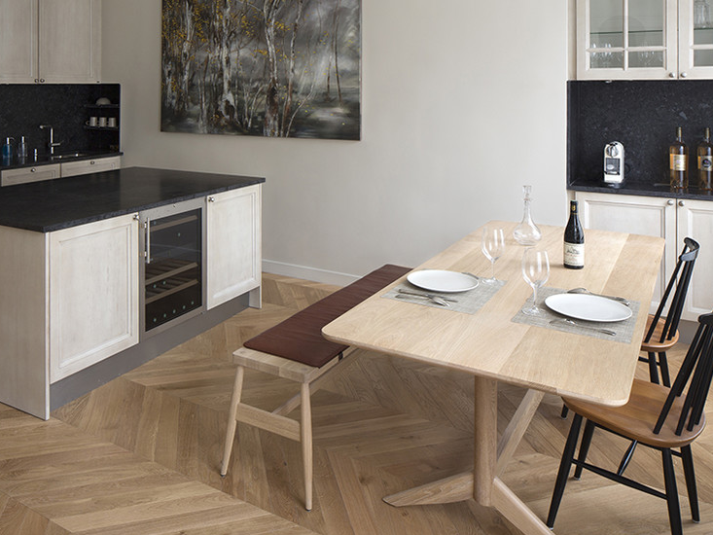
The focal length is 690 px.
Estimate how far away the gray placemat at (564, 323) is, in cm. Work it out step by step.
Edge pixels: (521, 306), (635, 325)
True span ≈ 34.8 cm
Apparent span = √((635 − 521)² + (325 − 306)²) = 116 px
Depth = focal length × true span / apparent span = 690 × 34.8 / 116 = 207.0 cm
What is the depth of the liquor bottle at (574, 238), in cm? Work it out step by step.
Edge pixels: (574, 199), (573, 268)
True span ≈ 27.3 cm
Apparent span = √((574 − 573)² + (268 − 199)²) = 69 px
Depth = focal length × true span / apparent span = 690 × 27.3 / 69 = 273.0 cm
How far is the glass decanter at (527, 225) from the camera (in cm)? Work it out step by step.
Edge pixels: (523, 186), (535, 245)
True span ≈ 22.5 cm
Apparent span = √((535 − 523)² + (245 − 186)²) = 60 px
Depth = focal length × true span / apparent span = 690 × 22.5 / 60 = 258.8 cm
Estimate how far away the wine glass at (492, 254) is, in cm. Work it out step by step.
Edge pixels: (493, 228), (493, 284)
True span ≈ 19.7 cm
Apparent span = 284 − 228 = 56 px
Depth = focal length × true span / apparent span = 690 × 19.7 / 56 = 242.7 cm
